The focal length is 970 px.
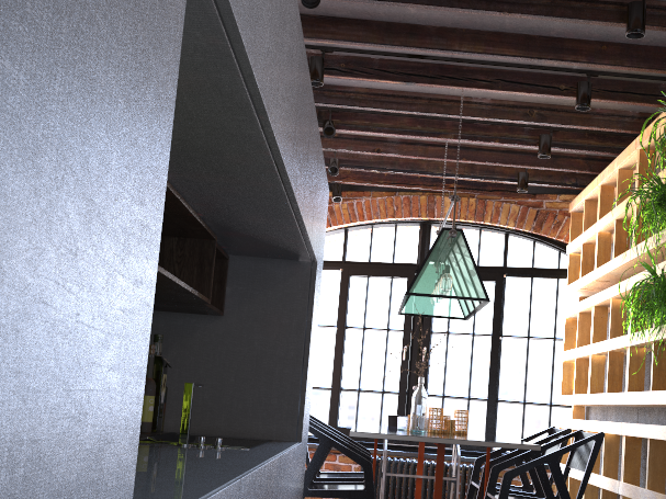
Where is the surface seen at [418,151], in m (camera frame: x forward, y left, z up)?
(6.81, -0.60, 0.68)

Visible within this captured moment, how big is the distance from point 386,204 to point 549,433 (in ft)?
8.95

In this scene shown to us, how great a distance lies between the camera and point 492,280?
7813mm

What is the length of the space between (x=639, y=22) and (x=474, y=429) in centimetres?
4129

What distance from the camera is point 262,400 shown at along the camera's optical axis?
3.85m

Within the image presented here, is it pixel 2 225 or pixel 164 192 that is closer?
pixel 2 225

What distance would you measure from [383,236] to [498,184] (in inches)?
1492

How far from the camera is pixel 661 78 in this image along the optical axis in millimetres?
5135

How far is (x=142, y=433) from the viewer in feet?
11.6

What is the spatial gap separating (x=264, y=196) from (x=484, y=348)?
140ft

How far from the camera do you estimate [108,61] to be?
0.84 metres

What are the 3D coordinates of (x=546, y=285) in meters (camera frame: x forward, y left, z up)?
(44.62, -9.94, -1.67)

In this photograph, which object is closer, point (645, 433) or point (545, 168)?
point (645, 433)

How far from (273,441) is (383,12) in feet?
7.12

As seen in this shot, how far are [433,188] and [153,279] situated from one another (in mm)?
6802

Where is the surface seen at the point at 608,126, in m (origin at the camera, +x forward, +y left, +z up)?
(5.74, -1.64, 0.74)

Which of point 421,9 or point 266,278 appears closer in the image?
point 266,278

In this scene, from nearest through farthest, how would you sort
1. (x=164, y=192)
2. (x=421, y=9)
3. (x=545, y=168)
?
1. (x=164, y=192)
2. (x=421, y=9)
3. (x=545, y=168)

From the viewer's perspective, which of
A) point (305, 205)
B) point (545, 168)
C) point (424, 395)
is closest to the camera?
point (305, 205)

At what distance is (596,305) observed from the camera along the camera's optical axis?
250 inches

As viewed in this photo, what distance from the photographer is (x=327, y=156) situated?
24.1 feet

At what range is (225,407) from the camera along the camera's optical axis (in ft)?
12.6

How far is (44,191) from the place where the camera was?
2.32ft
